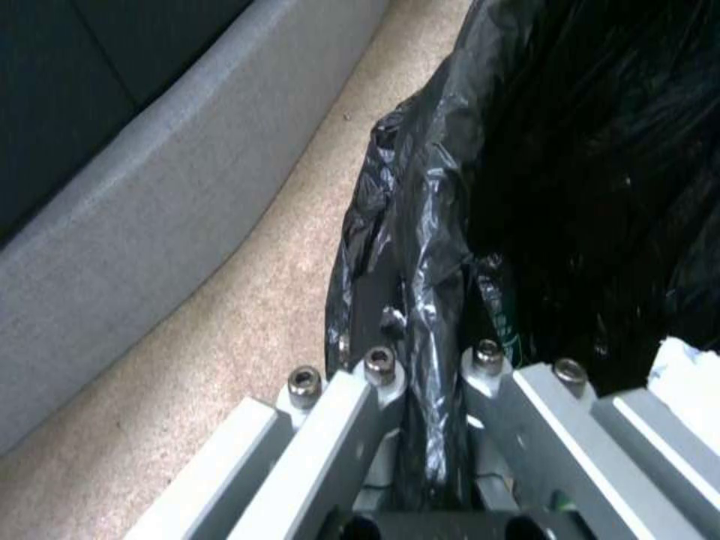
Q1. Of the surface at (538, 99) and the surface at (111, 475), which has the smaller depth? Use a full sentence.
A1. Of the surface at (538, 99) and the surface at (111, 475), the camera is closer to the surface at (538, 99).

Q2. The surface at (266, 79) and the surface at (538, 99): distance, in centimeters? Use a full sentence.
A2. The surface at (266, 79) and the surface at (538, 99) are 40.7 cm apart.

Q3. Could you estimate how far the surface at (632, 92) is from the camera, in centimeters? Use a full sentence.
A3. Seen from the camera, the surface at (632, 92) lies at a depth of 16.1 cm.

